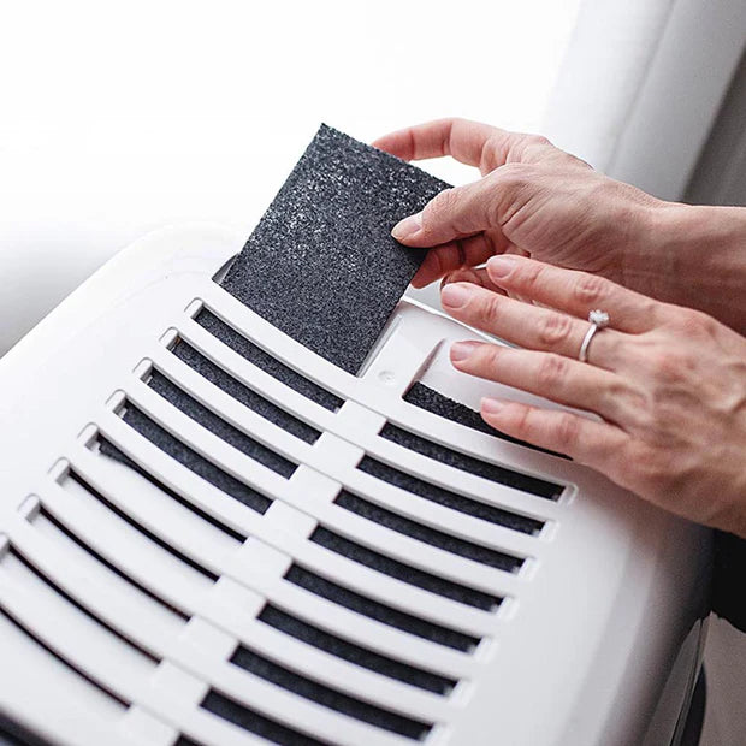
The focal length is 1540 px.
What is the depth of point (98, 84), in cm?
81.4
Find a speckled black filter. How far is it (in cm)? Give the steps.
Pixel: (333, 248)
Edges: (297, 339), (372, 149)
Size in the image = sqrt((372 - 297)^2 + (339 - 149)^2) = 204 px
Actual size ≈ 9.0 cm
Distance = focal length * actual size / size in the image = 1540 * 9.0 / 204 = 67.9 cm
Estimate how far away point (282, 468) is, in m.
0.617
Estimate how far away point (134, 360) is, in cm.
64.0
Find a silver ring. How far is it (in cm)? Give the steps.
Pixel: (594, 326)
Edges: (580, 361), (602, 311)
Size in the image = sqrt((602 - 580)^2 + (361 - 311)^2) = 55 px
Actual size ≈ 2.3 cm
Distance = focal length * actual size / size in the image = 1540 * 2.3 / 55 = 64.4 cm
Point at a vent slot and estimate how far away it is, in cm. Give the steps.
Pixel: (379, 609)
Edges: (285, 573), (473, 647)
Size in the image = sqrt((473 - 285)^2 + (647 - 573)^2) = 202 px
Actual size ≈ 7.7 cm
Distance = focal length * actual size / size in the image = 1540 * 7.7 / 202 = 58.7 cm
